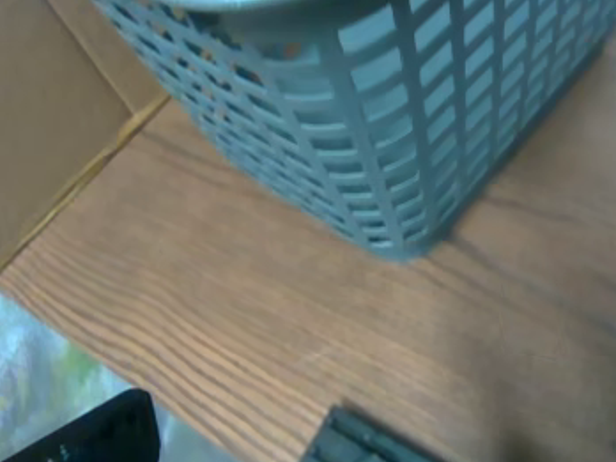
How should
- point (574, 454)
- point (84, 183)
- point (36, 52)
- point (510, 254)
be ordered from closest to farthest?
point (574, 454) → point (510, 254) → point (36, 52) → point (84, 183)

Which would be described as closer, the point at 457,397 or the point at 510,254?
the point at 457,397

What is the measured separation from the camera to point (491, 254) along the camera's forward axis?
419mm

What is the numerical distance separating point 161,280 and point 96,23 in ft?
0.791

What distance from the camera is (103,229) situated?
0.558m

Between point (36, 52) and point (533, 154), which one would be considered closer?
point (533, 154)

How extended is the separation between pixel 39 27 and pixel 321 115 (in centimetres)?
34.6

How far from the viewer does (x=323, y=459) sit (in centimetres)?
36.2

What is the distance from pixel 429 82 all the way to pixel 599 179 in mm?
218

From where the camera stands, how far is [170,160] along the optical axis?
582mm

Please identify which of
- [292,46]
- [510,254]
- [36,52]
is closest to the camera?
[292,46]

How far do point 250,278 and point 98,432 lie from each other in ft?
1.289

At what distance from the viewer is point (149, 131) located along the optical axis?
616 millimetres

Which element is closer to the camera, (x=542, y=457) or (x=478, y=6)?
(x=478, y=6)

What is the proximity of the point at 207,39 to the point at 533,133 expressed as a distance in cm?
31.0

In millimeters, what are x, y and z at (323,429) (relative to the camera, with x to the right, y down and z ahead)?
(11, 128, 375)

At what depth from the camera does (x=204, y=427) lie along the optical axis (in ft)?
1.374

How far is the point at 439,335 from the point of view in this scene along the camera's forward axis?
398 millimetres

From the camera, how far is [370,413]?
0.385 m

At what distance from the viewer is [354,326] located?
42.4 centimetres

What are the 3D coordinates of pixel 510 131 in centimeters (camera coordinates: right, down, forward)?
(15.1, -7.4, 41.0)

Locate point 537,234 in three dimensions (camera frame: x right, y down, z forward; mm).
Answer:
(173, 3, 415)

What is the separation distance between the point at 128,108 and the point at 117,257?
0.532 ft
